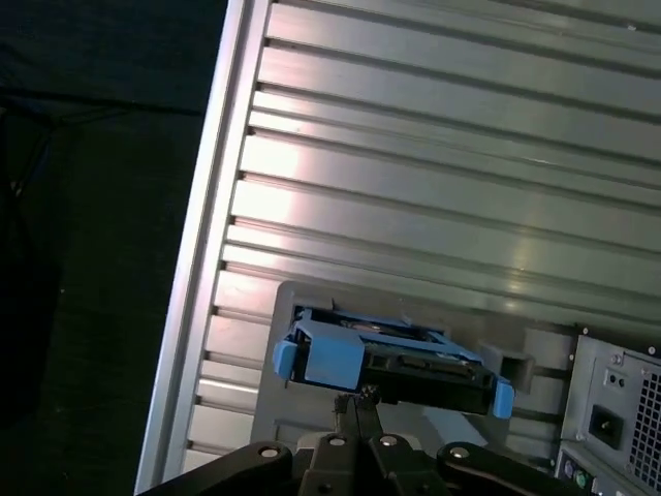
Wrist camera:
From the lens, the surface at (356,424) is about 139 mm away.
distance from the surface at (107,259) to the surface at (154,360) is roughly 310 mm
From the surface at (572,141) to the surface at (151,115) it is 1109 mm.
